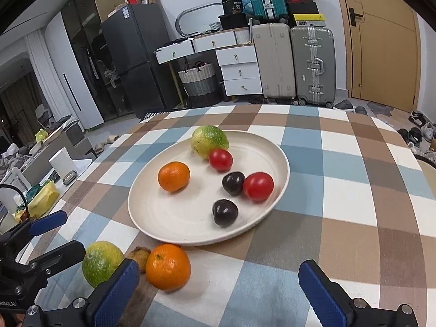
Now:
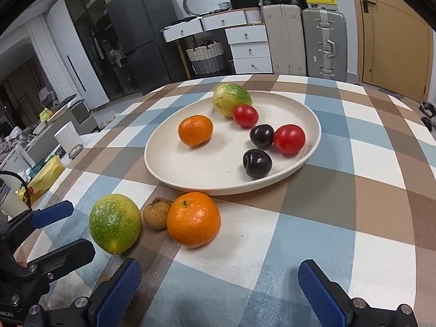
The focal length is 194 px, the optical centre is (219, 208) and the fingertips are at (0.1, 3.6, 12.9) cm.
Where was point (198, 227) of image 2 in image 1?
[170, 277]
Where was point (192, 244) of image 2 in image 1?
[166, 289]
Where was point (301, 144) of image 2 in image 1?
[269, 191]
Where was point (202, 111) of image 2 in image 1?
[181, 153]
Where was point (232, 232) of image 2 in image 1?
[201, 278]
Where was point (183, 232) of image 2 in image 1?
[158, 280]
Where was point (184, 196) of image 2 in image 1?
[158, 248]
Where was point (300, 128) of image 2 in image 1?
[269, 175]
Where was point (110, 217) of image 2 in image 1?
[99, 264]
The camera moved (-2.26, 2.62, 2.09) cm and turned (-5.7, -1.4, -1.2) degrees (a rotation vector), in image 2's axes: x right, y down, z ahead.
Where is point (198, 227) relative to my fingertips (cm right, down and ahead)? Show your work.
In image 1: (170, 277)
Lens distortion: too large to triangulate
Depth by eye: about 12.8 cm
Right of the camera = (x - centre x) * depth / focal length = (198 - 219) * 12.8 / 194 = -1.4 cm
Down from the camera = (y - centre y) * depth / focal length = (227 - 208) * 12.8 / 194 = 1.3 cm
Offset = (right, down, depth) - fingertips = (-1.4, 1.3, 12.8) - (0.1, 3.6, 12.9) = (-1.5, -2.3, -0.1) cm
Would closing now pinch that exact spot? no
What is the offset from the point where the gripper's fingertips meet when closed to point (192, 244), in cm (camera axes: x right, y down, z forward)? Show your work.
In image 1: (166, 289)
Lens distortion: too large to triangulate
Depth by eye: about 13.4 cm
Right of the camera = (x - centre x) * depth / focal length = (192 - 219) * 13.4 / 194 = -1.9 cm
Down from the camera = (y - centre y) * depth / focal length = (244 - 208) * 13.4 / 194 = 2.5 cm
Offset = (right, down, depth) - fingertips = (-1.9, 2.5, 13.4) - (0.1, 3.6, 12.9) = (-2.0, -1.1, 0.5) cm
Would closing now pinch that exact spot? maybe
